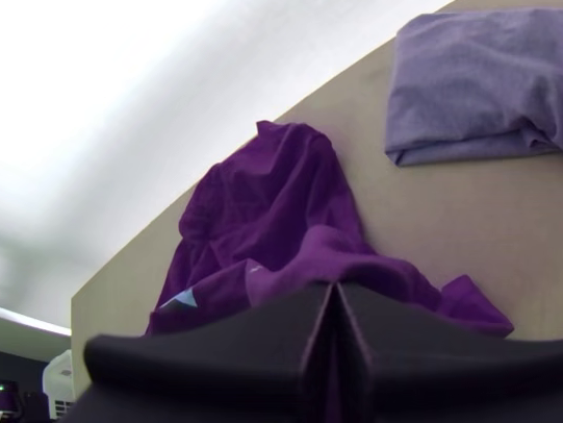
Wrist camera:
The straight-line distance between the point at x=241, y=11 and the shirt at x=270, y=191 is 8.6 inches.
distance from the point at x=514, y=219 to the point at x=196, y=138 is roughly 17.5 inches
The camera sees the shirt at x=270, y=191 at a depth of 15.3 inches.
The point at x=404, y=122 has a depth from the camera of 12.1 inches.
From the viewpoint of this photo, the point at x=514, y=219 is 9.4 inches away.
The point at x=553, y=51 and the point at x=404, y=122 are 6.1 inches apart.
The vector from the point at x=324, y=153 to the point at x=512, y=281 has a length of 8.7 inches.
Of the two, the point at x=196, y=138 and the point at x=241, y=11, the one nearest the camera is the point at x=241, y=11.
